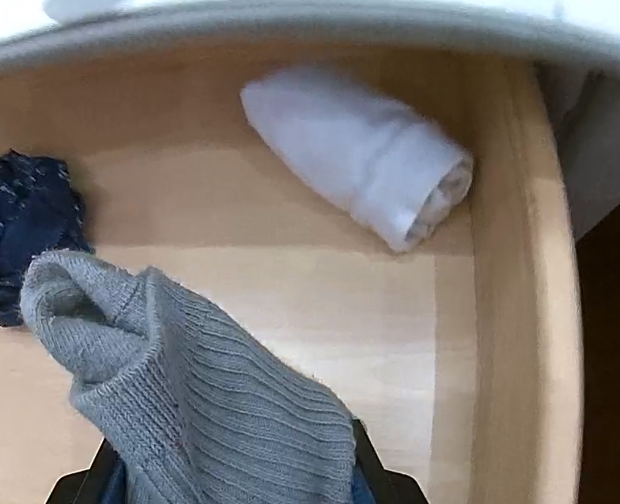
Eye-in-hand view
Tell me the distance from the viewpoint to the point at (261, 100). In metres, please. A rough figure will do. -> 0.20 m
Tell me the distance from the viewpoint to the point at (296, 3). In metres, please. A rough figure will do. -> 0.10 m
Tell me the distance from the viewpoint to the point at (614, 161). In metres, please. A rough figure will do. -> 0.15 m
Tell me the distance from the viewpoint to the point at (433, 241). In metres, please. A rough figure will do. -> 0.22 m
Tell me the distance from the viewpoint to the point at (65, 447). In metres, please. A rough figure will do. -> 0.20 m
